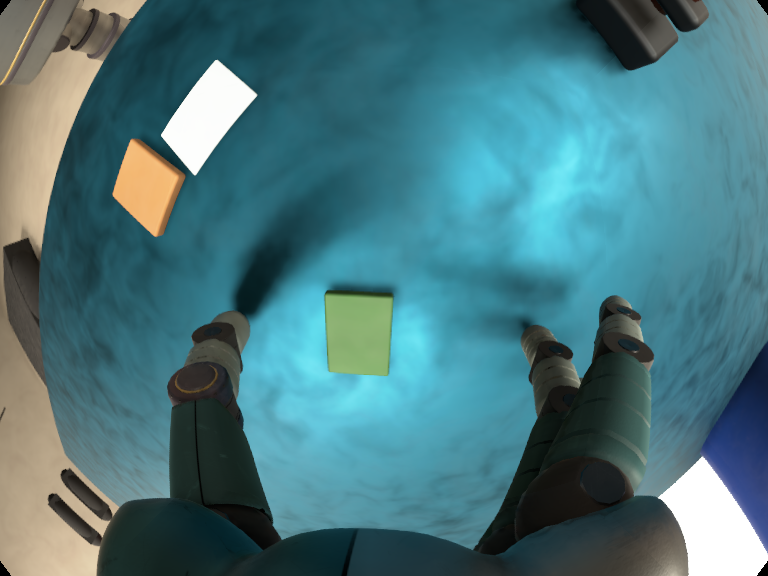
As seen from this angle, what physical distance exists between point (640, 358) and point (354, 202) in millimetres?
186

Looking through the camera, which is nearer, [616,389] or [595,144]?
[616,389]

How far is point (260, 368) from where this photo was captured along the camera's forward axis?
237 millimetres

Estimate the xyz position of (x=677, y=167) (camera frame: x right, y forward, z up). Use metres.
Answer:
(0.295, 0.155, 0.121)

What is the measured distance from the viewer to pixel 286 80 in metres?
0.157

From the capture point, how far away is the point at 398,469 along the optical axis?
281 mm

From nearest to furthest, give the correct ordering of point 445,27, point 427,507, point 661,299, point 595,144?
point 445,27 < point 595,144 < point 661,299 < point 427,507

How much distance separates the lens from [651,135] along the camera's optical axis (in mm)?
150

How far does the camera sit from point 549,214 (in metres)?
0.184

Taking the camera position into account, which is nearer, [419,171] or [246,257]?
[419,171]

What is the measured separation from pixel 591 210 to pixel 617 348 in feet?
0.478

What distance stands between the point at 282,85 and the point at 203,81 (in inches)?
2.89

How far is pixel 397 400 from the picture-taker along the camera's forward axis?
0.243 m

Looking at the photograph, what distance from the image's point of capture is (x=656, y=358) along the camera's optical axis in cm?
22.8

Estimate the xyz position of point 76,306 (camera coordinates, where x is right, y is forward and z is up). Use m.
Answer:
(-0.434, 0.230, -0.026)

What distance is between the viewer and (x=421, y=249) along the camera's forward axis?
19.7 centimetres

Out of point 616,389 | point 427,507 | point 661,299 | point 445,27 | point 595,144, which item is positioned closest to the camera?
point 616,389

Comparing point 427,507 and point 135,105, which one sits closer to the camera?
point 135,105

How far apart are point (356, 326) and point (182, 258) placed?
164mm

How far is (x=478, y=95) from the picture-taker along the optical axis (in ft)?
0.518

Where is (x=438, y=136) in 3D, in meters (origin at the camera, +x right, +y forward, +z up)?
(0.037, 0.170, 0.102)

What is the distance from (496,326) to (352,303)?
0.116 meters

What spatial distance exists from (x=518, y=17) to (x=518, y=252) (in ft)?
0.637
